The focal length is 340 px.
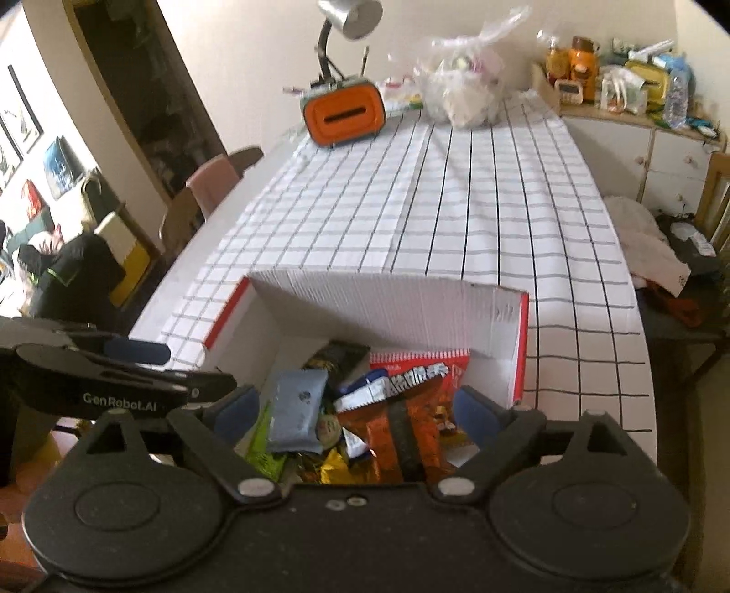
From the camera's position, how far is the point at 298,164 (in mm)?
758

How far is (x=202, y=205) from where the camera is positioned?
2.840 ft

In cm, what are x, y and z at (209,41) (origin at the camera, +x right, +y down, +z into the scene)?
(-58.0, -103.8, 90.5)

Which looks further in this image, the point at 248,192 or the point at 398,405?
the point at 248,192

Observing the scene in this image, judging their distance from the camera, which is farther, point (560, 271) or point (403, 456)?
point (560, 271)

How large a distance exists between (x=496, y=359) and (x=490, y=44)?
69.4 cm

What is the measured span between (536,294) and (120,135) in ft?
8.017

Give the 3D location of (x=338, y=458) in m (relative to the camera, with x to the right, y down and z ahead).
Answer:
(-0.017, 0.123, 0.264)

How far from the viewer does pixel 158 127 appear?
2.656 m

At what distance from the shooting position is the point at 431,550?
0.137 ft

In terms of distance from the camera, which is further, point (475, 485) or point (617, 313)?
point (617, 313)

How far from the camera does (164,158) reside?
115.34 inches

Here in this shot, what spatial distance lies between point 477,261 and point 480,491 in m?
0.403

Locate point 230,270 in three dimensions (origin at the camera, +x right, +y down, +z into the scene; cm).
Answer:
(-22.2, -6.7, 55.2)

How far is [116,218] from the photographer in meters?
1.603

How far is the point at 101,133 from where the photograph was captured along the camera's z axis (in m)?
1.449

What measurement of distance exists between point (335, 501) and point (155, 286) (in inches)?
87.67

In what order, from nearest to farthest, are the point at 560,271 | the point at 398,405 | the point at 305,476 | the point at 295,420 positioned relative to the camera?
the point at 398,405 → the point at 305,476 → the point at 295,420 → the point at 560,271

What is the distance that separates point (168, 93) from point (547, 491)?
362.2 cm

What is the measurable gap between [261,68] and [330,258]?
39.78 inches

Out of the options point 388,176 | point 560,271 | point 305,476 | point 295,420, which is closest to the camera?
point 305,476

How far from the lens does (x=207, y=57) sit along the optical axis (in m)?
0.963

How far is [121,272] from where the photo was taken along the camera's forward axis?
1629mm
